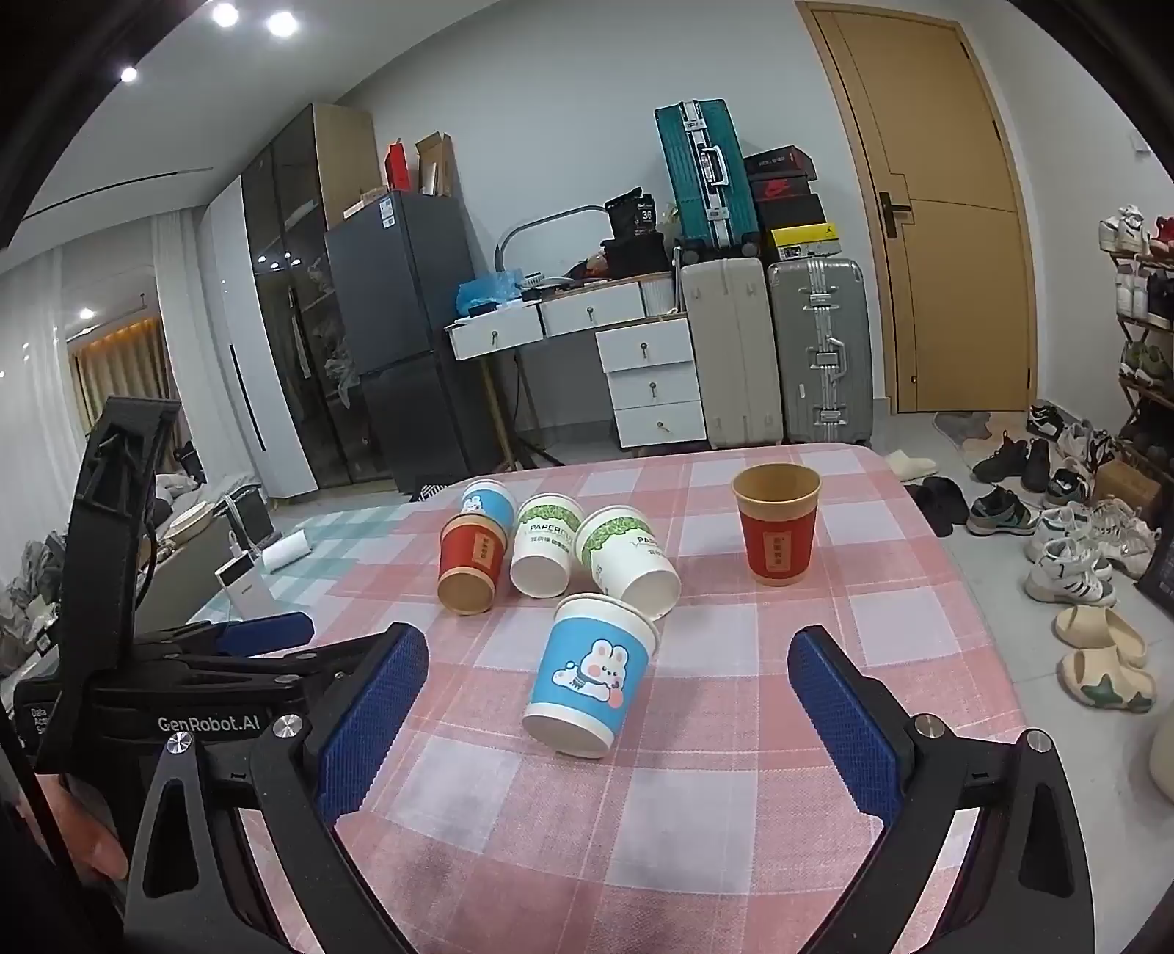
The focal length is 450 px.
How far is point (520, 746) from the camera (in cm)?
26.4
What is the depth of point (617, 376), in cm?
168.8
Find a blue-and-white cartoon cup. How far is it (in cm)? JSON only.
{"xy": [601, 643], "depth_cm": 25.6}
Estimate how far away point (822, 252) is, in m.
1.36
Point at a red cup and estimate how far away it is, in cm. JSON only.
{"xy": [470, 538], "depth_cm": 42.2}
